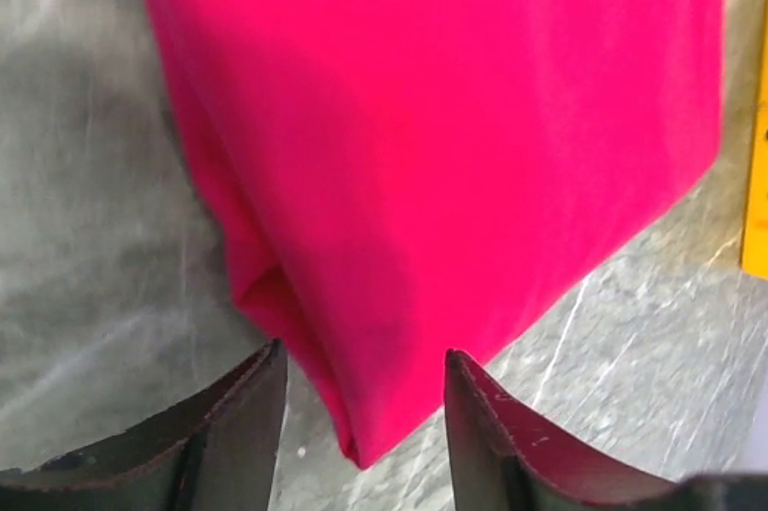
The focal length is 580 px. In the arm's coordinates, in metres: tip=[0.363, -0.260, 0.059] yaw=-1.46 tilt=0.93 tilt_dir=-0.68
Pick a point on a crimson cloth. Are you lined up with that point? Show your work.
Crimson cloth: at (430, 123)
Where the gripper would land if lowered straight down: (315, 337)
Offset right in the image ≈ 0.038 m
Offset up in the image ≈ 0.058 m
Image right, in the arm's axes = (cos(yaw), sin(yaw)) = (cos(-1.46), sin(-1.46)) = (0.111, -0.994)
Image up, in the arm's axes = (-sin(yaw), cos(yaw)) = (0.994, 0.111)
Move = offset right × image right + offset up × image up = 0.038 × (0.111, -0.994) + 0.058 × (0.994, 0.111) = (0.062, -0.031) m
Target = tip + move = (0.363, -0.260) + (0.062, -0.031) = (0.425, -0.291) m
Distance to move = √(0.062² + (-0.031)²) = 0.069 m
Lined up (within 0.02 m)? 0.069 ≥ 0.02, so no
